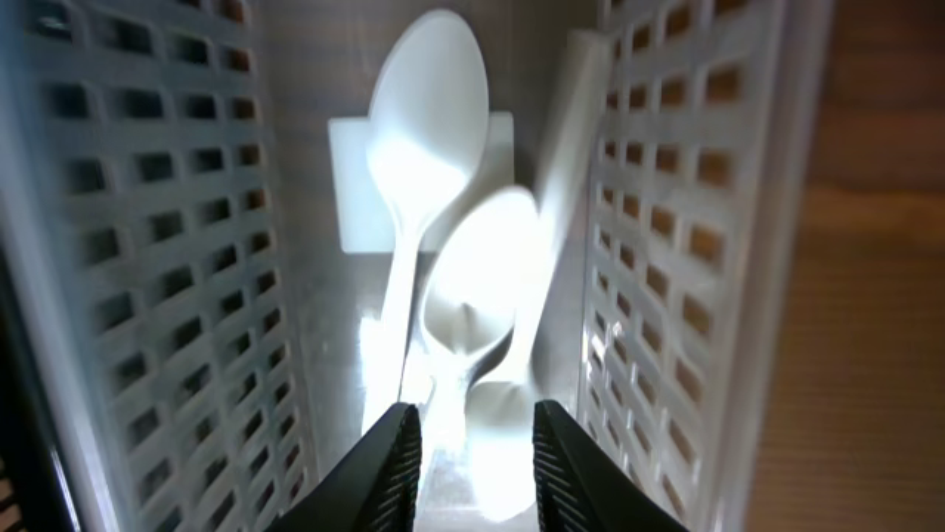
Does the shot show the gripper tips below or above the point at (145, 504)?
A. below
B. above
B. above
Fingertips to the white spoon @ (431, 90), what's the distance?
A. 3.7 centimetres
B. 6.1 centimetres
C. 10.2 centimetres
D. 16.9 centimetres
C. 10.2 centimetres
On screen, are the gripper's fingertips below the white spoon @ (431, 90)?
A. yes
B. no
A. yes
